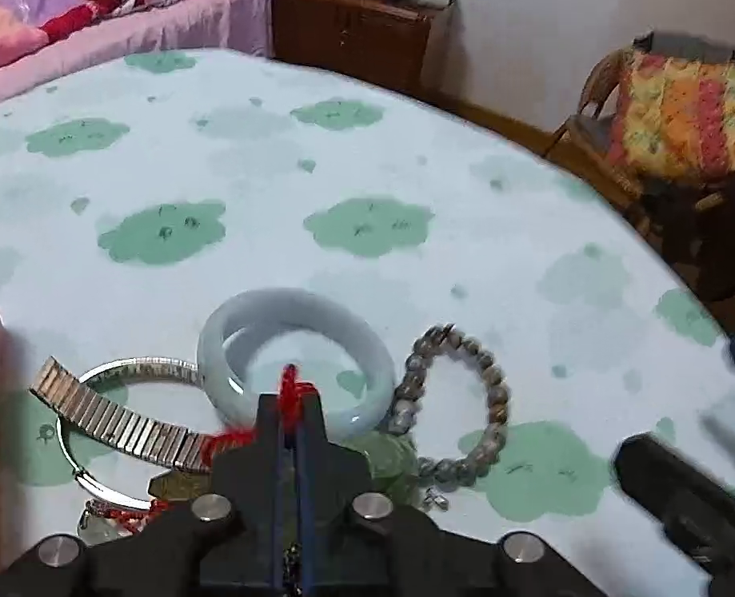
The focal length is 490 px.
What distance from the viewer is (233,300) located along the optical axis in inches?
6.94

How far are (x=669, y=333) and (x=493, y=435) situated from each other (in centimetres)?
13.2

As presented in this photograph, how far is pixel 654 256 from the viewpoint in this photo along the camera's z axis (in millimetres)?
285

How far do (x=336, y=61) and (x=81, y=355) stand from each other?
1.471m

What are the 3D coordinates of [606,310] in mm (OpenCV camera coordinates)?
(127, 7, 238)

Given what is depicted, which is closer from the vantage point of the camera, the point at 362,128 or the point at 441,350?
the point at 441,350

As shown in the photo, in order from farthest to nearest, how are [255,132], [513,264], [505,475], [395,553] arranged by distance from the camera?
[255,132] > [513,264] > [505,475] > [395,553]

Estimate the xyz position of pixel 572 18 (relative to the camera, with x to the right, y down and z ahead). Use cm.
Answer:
(76.5, -95.5, 142.6)

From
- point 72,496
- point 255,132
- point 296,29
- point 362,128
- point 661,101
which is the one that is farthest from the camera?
point 296,29

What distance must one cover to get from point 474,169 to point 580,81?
5.285ft

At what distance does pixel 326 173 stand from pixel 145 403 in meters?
0.171

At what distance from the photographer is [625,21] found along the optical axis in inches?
53.52

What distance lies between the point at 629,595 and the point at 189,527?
6.38 inches

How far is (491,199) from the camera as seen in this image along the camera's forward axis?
0.290 metres

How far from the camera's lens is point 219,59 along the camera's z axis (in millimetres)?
365

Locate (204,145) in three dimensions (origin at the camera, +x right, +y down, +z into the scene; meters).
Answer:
(-0.097, -0.093, 0.278)

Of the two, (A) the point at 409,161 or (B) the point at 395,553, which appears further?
(A) the point at 409,161

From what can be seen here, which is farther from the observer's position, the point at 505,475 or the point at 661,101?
the point at 661,101

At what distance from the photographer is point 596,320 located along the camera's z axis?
23.3 centimetres

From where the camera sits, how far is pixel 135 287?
0.198 meters

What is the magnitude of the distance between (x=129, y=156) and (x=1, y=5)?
90.4 cm

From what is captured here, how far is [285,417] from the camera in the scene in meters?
0.111

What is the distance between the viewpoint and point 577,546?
152mm
